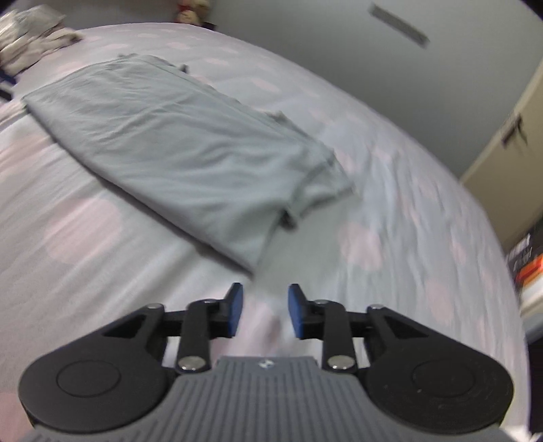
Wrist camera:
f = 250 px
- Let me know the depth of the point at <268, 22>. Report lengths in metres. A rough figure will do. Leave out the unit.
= 1.39
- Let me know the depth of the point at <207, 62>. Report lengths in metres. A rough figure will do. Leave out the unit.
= 0.50
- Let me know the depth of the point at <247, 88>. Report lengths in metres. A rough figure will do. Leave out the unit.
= 0.47
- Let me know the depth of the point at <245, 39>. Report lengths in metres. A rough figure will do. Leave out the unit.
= 1.53
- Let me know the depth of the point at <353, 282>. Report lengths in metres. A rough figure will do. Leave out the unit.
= 0.24
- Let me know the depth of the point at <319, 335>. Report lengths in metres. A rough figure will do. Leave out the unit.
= 0.09
